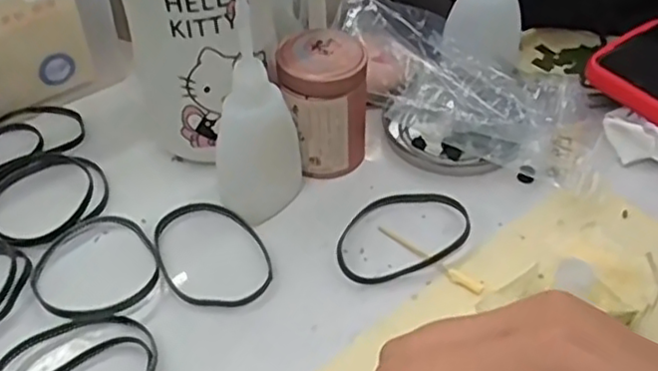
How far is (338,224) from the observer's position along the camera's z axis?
1.110 ft

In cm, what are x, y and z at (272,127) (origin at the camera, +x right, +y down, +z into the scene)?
(-2.6, -2.7, 31.9)

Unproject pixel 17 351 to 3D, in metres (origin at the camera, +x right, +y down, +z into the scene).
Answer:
(-0.129, 0.069, 0.283)

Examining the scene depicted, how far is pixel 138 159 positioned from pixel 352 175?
11.8 cm

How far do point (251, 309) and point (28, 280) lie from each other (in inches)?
4.08

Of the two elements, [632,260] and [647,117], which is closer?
[632,260]

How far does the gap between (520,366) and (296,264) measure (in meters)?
0.170

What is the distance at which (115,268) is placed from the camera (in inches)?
12.47

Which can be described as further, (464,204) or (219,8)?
(464,204)

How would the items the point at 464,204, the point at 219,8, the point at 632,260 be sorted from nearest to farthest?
the point at 632,260
the point at 219,8
the point at 464,204

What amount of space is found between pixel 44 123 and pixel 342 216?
0.610ft

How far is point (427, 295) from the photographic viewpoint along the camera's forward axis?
308 mm

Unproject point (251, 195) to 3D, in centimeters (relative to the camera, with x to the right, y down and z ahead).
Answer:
(-3.7, 0.5, 33.1)

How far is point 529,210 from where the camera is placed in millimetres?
339

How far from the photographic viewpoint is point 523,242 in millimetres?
329

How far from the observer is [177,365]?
0.282m

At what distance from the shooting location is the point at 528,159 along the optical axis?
35.5cm

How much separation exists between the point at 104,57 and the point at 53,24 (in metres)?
0.038

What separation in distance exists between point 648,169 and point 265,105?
0.207 metres

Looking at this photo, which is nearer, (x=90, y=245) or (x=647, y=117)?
(x=90, y=245)

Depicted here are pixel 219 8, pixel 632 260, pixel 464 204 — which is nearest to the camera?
pixel 632 260

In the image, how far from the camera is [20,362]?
278mm

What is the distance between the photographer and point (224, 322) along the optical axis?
298 mm
